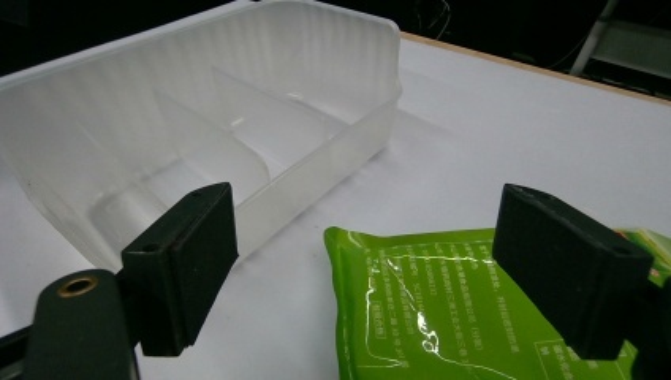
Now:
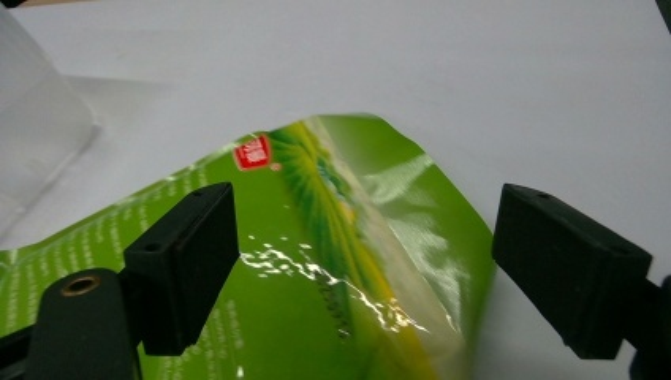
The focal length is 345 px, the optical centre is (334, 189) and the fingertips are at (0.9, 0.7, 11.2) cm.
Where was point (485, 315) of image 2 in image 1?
out of view
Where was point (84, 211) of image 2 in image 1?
[387, 219]
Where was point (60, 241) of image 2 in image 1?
[426, 248]
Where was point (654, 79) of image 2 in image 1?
out of view
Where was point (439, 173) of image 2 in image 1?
out of view
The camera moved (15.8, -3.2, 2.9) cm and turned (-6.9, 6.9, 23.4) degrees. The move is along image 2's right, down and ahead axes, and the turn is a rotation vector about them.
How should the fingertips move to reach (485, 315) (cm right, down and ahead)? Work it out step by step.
Same point in image 1: out of view, so can't triangulate
Estimated depth ≈ 13.5 cm
Right of the camera = (x - centre x) · depth / focal length = (485 - 334) · 13.5 / 345 = 5.9 cm
Down from the camera = (y - centre y) · depth / focal length = (315 - 189) · 13.5 / 345 = 4.9 cm
Offset = (right, down, depth) - fingertips = (5.9, 4.9, 13.5) - (0.9, 0.7, 11.2) = (5.0, 4.2, 2.3) cm
Would closing now pinch that exact spot? no
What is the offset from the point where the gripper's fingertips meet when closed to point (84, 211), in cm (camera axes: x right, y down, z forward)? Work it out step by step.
Same point in image 1: (387, 219)
Lens distortion: small
With the camera's turn undone = (387, 219) rotated by (6.9, -6.9, -23.4) degrees = (345, 163)
Shift in x = 345 - 84 = 261 px
Pixels from centre = 345 - 334 = 11 px
Depth = (focal length · move right - pixels from centre · move ahead) / shift = (345 · 15.8 - 11 · 2.9) / 261 = (5451 - 31.9) / 261 = 5419.1 / 261 = 20.8 cm
Right of the camera = (x - centre x) · depth / focal length = (84 - 334) · 20.8 / 345 = -15.1 cm
Down from the camera = (y - centre y) · depth / focal length = (211 - 189) · 20.8 / 345 = 1.3 cm
Offset = (right, down, depth) - fingertips = (-15.1, 1.3, 20.8) - (0.9, 0.7, 11.2) = (-16.0, 0.6, 9.6) cm
Would closing now pinch that exact spot? no
